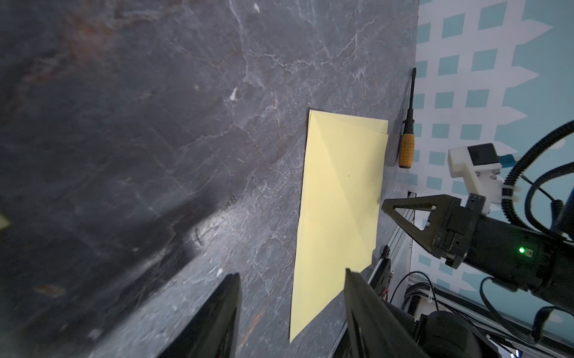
Tell me the along-axis distance from the gripper's tips to the screwdriver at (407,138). (in m) Answer: about 0.267m
Would lining up on the screwdriver mean heading right? Answer: yes
Where's the yellow sheet at (345,139) relative to you, gripper frame, all three ways in m? Answer: 0.057m right, 0.025m up, 0.136m forward
